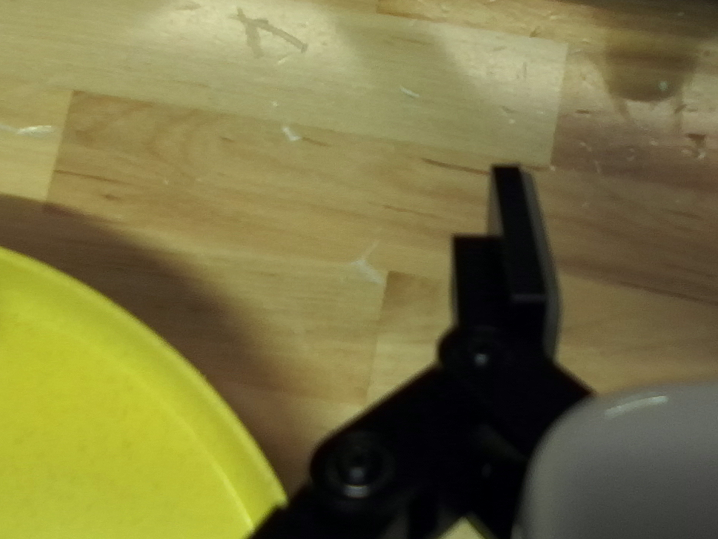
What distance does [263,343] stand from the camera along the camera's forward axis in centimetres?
21.2

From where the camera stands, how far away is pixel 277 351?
21.2 centimetres

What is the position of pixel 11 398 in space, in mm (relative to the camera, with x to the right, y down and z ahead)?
(-89, 33, 214)

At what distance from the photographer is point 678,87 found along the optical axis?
20.6 cm

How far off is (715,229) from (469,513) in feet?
0.428

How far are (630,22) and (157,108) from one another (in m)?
0.134

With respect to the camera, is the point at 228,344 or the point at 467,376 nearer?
the point at 467,376

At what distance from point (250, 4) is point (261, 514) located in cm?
13.7

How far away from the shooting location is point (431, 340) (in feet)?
0.680

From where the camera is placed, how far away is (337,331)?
8.28 inches

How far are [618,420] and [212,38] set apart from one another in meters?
0.181

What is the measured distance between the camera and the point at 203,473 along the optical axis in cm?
20.6

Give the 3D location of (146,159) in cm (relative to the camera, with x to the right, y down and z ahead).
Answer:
(-5.8, -3.1, 22.1)

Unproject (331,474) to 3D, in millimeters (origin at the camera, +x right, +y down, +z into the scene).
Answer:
(-3, 24, 94)

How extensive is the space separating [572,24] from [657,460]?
0.168 m

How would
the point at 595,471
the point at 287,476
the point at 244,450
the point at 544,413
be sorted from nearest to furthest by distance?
the point at 595,471, the point at 544,413, the point at 244,450, the point at 287,476

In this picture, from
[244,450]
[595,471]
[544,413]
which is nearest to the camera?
[595,471]

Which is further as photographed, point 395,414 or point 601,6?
point 601,6

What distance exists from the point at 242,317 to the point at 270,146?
4.7 cm

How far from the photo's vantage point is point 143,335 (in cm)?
18.9

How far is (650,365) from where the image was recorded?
20.0 centimetres

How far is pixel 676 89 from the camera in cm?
20.6

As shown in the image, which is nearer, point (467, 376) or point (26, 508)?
point (467, 376)
